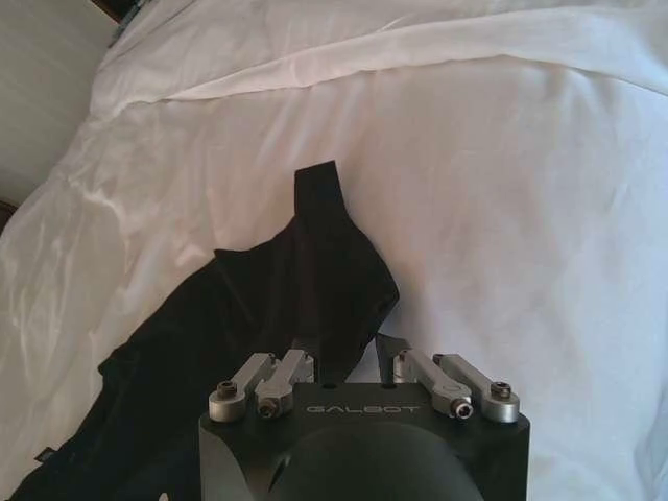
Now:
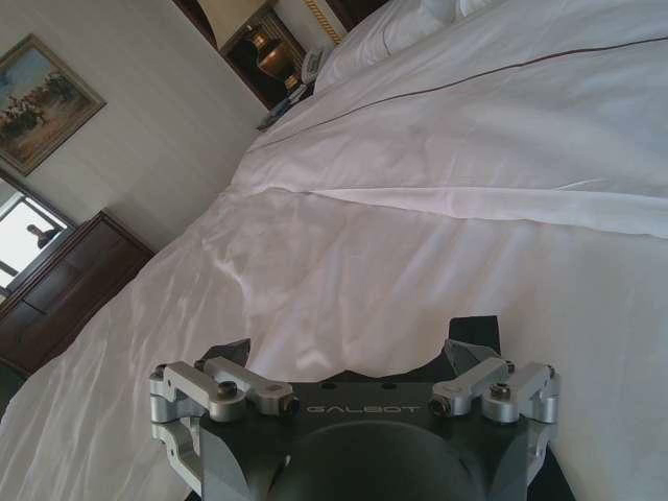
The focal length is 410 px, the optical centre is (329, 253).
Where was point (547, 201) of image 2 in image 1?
[371, 47]
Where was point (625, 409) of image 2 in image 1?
[434, 208]
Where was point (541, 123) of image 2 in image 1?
out of view
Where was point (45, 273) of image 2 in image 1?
out of view
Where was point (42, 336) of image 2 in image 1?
out of view
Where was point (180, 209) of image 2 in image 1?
[42, 157]
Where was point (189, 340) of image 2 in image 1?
[68, 276]
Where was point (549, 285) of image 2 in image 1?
[380, 125]
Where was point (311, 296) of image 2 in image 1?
[180, 197]
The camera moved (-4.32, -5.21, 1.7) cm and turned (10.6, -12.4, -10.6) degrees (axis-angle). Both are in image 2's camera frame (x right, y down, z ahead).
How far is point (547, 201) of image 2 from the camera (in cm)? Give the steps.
In image 1: (371, 47)
Lens distortion: small
Without the rotation = (371, 47) rotated by (-10.6, 12.4, 10.6) degrees = (488, 145)
Parallax in x = 488 - 547 = -59 px
Pixels from centre = 488 - 329 = 159 px
Depth = (focal length × move right - pixels from centre × move ahead) / parallax = (410 × (-4.32) - 159 × 1.7) / (-59) = (-1771.2 - 270.3) / (-59) = -2041.5 / (-59) = 34.6 cm
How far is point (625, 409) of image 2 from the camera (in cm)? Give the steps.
In image 1: (434, 208)
Lens distortion: small
Without the rotation = (434, 208) rotated by (-10.6, 12.4, 10.6) degrees = (536, 314)
Parallax in y = 314 - 409 = -95 px
Pixels from centre = 314 - 253 = 61 px
Depth = (focal length × move down - pixels from centre × move ahead) / parallax = (410 × (-5.21) - 61 × 1.7) / (-95) = (-2136.1 - 103.7) / (-95) = -2239.8 / (-95) = 23.6 cm
